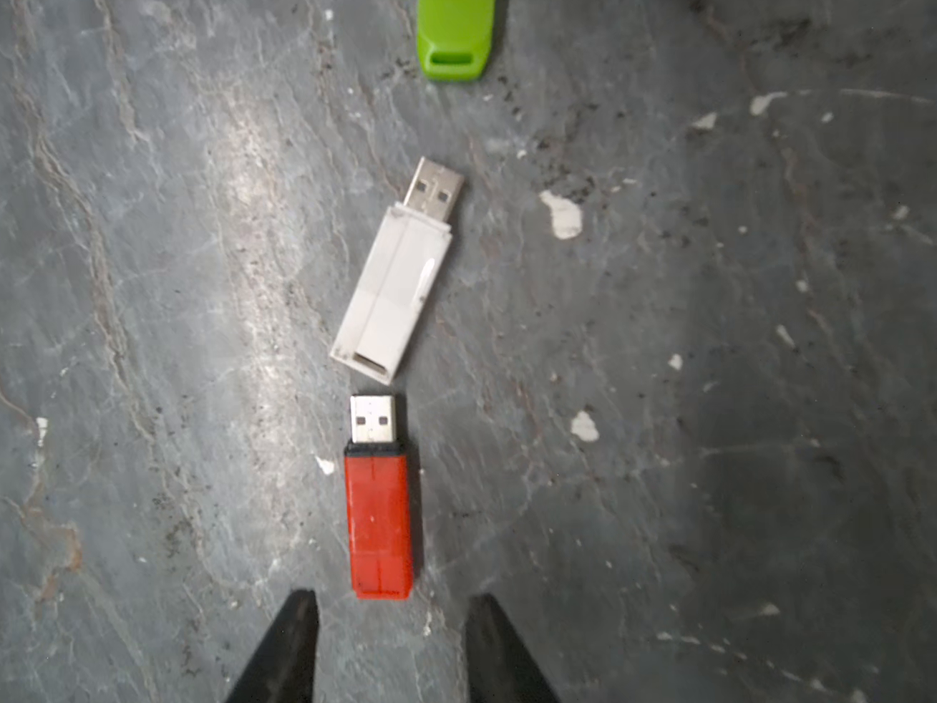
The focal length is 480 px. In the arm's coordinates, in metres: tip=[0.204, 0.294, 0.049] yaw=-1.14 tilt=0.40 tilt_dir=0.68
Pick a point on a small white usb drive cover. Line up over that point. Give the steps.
Small white usb drive cover: pixel (411, 245)
Spot straight below the gripper: (414, 531)
Error right in the image ~ -0.001 m
Error up in the image ~ 0.071 m
Image right, in the arm's axes = (cos(yaw), sin(yaw)) = (cos(-1.14), sin(-1.14)) = (0.418, -0.909)
Image up, in the arm's axes = (-sin(yaw), cos(yaw)) = (0.909, 0.418)
Move = error right * image right + error up * image up = -0.001 * (0.418, -0.909) + 0.071 * (0.909, 0.418) = (0.064, 0.031) m
Target = tip + move = (0.204, 0.294) + (0.064, 0.031) = (0.268, 0.325) m
Length of the move = sqrt(0.064**2 + 0.031**2) = 0.071 m
Lined up before moving (within 0.02 m)? 0.071 >= 0.02, so no
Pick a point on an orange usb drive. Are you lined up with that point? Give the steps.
Orange usb drive: pixel (377, 466)
Spot straight below the gripper: (414, 531)
Error right in the image ~ -0.010 m
Error up in the image ~ 0.017 m
Image right, in the arm's axes = (cos(yaw), sin(yaw)) = (cos(-1.14), sin(-1.14)) = (0.418, -0.909)
Image up, in the arm's axes = (-sin(yaw), cos(yaw)) = (0.909, 0.418)
Move = error right * image right + error up * image up = -0.010 * (0.418, -0.909) + 0.017 * (0.909, 0.418) = (0.011, 0.016) m
Target = tip + move = (0.204, 0.294) + (0.011, 0.016) = (0.215, 0.310) m
Length of the move = sqrt(0.011**2 + 0.016**2) = 0.019 m
Lined up (within 0.02 m)? 0.019 < 0.02, so yes
